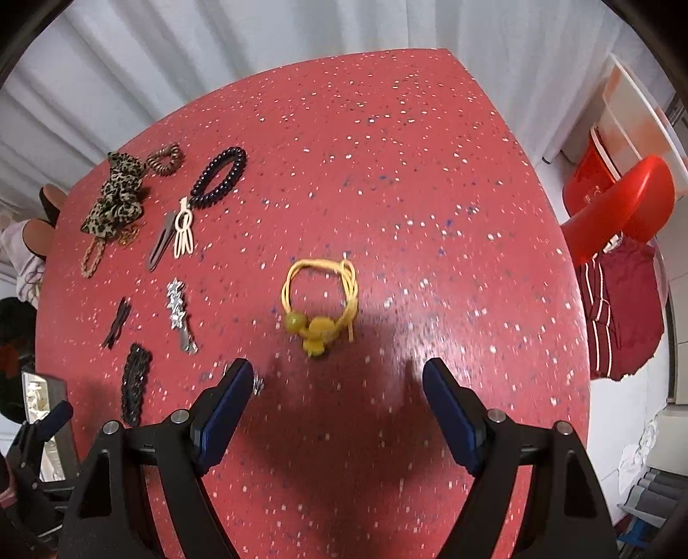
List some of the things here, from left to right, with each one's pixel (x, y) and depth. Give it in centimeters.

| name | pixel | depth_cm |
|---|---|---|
| gray hair clip | [167, 231] | 19.6 |
| brown coil hair tie | [173, 151] | 21.2 |
| silver star hair clip | [176, 303] | 17.4 |
| black braided hair clip | [237, 155] | 19.8 |
| yellow hair tie | [320, 331] | 15.0 |

